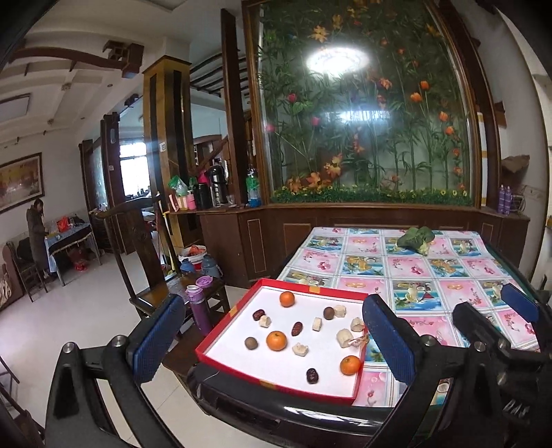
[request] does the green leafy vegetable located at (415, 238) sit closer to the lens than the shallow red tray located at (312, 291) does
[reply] no
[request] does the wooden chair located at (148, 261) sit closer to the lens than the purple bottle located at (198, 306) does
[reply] no
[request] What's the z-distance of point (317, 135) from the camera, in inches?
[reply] 58.4 inches
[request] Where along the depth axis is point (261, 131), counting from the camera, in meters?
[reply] 1.597 meters
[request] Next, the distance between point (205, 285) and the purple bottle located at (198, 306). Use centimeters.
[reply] 8.2 centimeters
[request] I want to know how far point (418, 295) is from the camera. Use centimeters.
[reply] 41.2 centimeters
